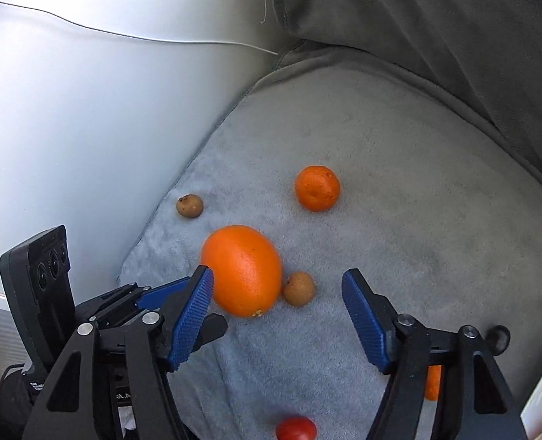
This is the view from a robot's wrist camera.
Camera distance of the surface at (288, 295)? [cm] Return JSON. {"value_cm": 17.8}
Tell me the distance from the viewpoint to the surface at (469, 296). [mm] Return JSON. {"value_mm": 125}
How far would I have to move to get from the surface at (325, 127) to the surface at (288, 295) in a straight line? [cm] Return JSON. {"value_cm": 15.9}
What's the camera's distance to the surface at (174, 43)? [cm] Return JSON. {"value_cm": 19.6}
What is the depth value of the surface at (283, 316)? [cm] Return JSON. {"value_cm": 19.0}
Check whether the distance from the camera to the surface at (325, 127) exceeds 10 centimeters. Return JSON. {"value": true}
